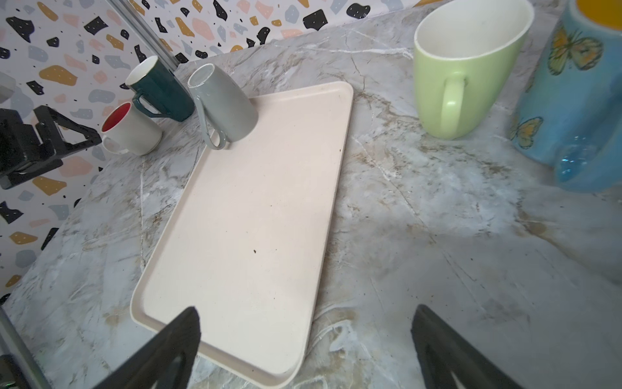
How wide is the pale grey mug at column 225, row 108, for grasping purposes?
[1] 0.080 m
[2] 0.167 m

[1] 0.080 m

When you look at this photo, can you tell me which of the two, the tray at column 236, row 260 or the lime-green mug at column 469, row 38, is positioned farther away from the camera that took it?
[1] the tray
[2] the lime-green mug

[1] the tray

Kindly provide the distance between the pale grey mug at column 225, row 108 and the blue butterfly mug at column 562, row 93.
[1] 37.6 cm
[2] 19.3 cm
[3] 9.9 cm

[1] 37.6 cm

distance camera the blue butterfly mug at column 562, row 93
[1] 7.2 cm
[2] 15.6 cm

[2] 15.6 cm

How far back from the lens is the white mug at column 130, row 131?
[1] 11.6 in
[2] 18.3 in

[2] 18.3 in

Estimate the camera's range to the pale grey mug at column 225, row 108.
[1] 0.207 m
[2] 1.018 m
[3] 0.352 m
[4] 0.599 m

[3] 0.352 m

